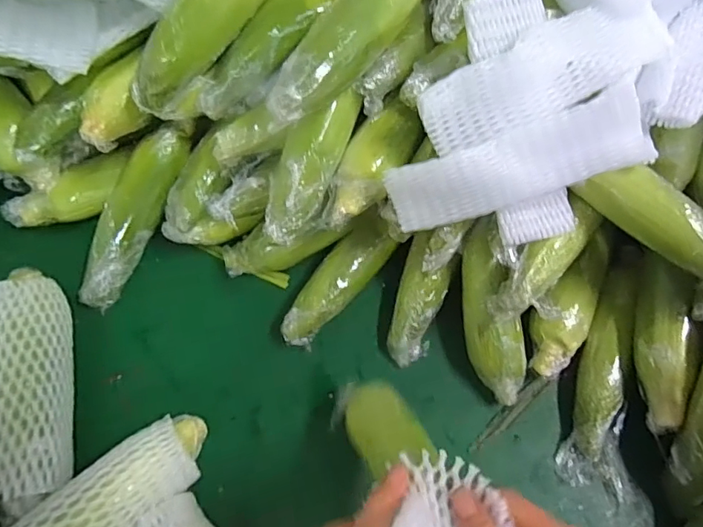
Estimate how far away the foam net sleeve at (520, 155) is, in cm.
40.9
